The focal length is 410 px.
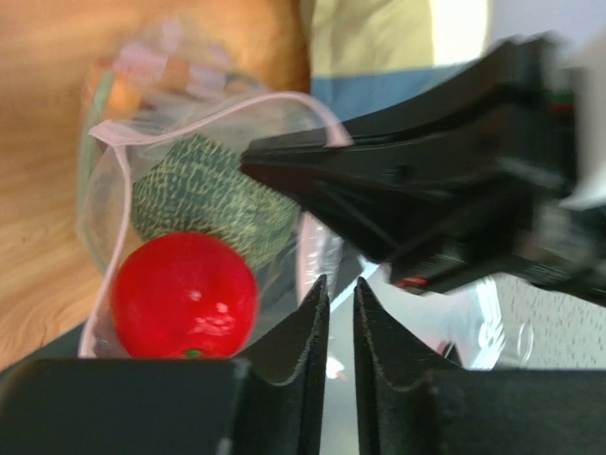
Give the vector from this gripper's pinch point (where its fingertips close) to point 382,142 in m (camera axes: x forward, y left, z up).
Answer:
(0.009, -0.017, 0.053)

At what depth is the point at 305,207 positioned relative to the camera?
194mm

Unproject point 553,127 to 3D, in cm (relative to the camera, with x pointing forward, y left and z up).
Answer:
(11.8, -7.7, 3.1)

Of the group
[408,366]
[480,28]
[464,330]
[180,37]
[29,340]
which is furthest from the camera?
[464,330]

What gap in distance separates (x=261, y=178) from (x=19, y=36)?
27.1cm

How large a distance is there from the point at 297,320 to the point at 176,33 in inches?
15.42

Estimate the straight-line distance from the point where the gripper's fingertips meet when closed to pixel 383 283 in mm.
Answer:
510

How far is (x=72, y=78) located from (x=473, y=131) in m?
0.347

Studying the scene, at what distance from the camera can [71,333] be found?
0.359 meters

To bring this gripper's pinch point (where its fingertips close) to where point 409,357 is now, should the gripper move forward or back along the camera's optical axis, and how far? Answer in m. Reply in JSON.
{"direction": "back", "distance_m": 0.072}

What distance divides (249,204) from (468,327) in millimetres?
753

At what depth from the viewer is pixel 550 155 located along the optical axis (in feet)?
0.376

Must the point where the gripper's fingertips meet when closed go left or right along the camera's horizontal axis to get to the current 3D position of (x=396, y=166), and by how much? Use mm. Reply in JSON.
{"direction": "right", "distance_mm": 19}

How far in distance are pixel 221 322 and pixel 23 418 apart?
0.186 m

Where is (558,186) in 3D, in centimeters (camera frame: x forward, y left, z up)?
(11.4, -7.6, 1.2)

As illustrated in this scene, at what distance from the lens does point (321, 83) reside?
0.452m

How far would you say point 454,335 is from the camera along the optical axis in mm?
810

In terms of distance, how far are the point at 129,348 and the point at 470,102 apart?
19.4 cm

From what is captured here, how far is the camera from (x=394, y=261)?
18.3 centimetres

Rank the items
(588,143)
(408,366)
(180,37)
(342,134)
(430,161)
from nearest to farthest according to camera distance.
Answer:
1. (408,366)
2. (588,143)
3. (430,161)
4. (342,134)
5. (180,37)

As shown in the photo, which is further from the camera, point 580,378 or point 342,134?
point 342,134

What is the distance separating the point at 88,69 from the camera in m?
0.364

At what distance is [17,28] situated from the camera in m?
0.331

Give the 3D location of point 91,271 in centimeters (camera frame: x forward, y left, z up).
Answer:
(36.7, 18.0, -3.8)

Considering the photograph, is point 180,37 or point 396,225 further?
point 180,37

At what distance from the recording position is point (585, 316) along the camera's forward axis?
7.128 ft

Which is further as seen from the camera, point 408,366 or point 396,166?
point 396,166
